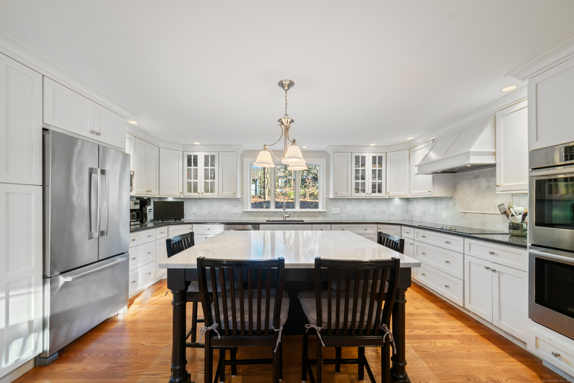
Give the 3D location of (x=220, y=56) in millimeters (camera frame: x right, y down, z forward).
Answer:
(-499, -1013, 1866)

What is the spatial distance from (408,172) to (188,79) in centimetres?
396

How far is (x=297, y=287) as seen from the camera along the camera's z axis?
2193 mm

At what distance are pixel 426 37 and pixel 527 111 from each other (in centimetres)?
119

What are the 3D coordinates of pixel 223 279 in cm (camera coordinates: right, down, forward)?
(-33, 46, 130)

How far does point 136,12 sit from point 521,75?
2873 millimetres

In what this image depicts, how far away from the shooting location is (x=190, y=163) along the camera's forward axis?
16.0ft

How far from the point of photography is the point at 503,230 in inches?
117

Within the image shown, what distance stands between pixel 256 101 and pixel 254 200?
9.44 feet

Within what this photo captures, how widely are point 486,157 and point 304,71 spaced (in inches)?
88.5

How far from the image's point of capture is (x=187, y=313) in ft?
9.66

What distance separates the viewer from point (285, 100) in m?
2.52

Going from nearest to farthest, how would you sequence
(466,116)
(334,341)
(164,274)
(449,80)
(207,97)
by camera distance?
(334,341), (449,80), (207,97), (466,116), (164,274)

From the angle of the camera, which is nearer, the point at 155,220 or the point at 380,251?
the point at 380,251

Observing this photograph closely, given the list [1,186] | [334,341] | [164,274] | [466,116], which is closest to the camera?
[334,341]

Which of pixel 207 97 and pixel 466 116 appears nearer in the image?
pixel 207 97

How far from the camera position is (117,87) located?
7.68ft

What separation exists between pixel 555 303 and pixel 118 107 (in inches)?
170

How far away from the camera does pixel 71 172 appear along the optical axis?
6.91 feet

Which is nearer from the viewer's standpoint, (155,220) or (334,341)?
(334,341)

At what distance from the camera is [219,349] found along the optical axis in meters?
1.62

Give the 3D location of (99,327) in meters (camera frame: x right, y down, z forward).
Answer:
(-1.89, 1.37, 2.49)

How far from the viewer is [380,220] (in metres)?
5.12
